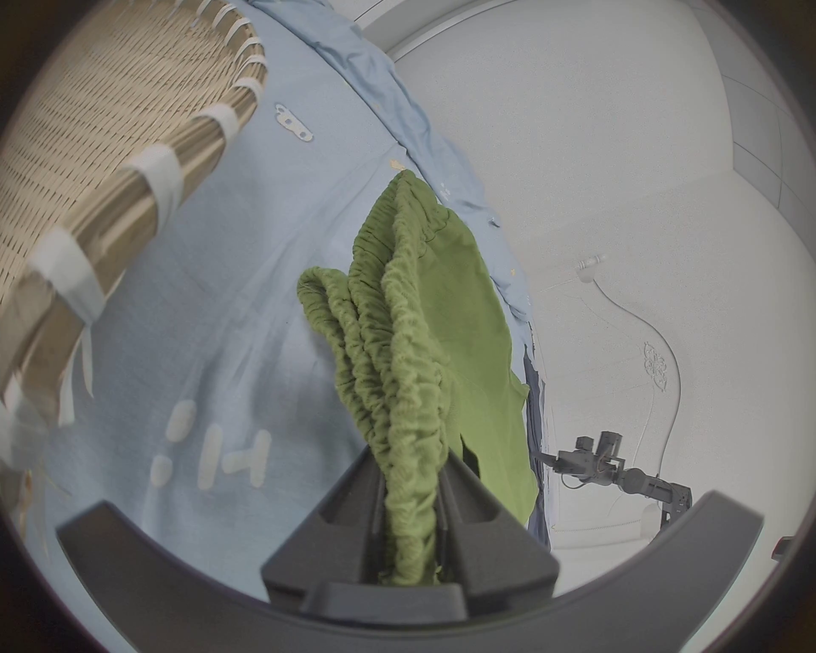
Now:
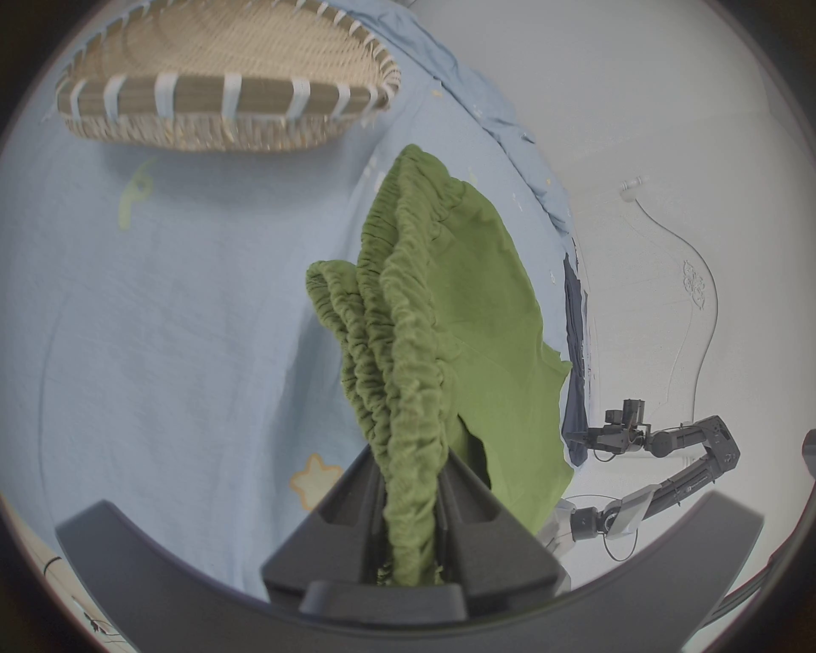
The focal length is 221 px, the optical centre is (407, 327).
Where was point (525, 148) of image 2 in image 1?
[491, 234]
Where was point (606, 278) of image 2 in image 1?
[564, 364]
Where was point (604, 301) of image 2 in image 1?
[561, 389]
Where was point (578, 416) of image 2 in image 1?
[538, 533]
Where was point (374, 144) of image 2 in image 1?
[205, 315]
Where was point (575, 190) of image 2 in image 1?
[531, 269]
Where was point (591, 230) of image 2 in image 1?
[547, 313]
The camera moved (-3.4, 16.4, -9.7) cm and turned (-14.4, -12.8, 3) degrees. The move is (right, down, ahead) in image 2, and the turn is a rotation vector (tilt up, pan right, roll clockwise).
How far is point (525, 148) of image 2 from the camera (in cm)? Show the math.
In image 1: (491, 234)
Lens distortion: too large to triangulate
Depth by eye ≈ 53.5 cm
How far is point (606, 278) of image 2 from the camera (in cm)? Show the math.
In image 1: (564, 364)
Lens distortion: too large to triangulate
Depth by eye ≈ 83.4 cm
